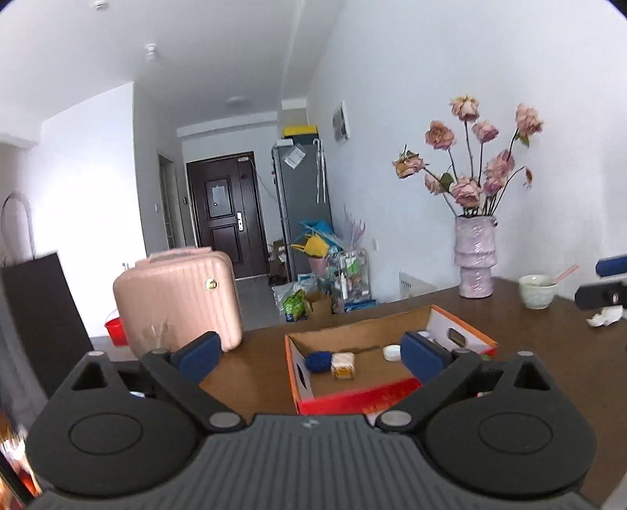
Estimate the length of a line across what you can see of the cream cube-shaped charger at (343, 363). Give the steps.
Real size ≈ 4.9 cm
Edges: (343, 352), (343, 379)
Apparent size = 379 − 352 = 27 px
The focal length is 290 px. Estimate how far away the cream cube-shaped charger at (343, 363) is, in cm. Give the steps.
Depth = focal length × real size ÷ apparent size = 290 × 4.9 ÷ 27 = 52.6 cm
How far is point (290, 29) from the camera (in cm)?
193.5
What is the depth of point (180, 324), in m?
0.61
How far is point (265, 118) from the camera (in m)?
4.17
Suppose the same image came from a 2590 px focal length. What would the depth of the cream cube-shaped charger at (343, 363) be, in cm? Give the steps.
Depth = focal length × real size ÷ apparent size = 2590 × 4.9 ÷ 27 = 470.0 cm
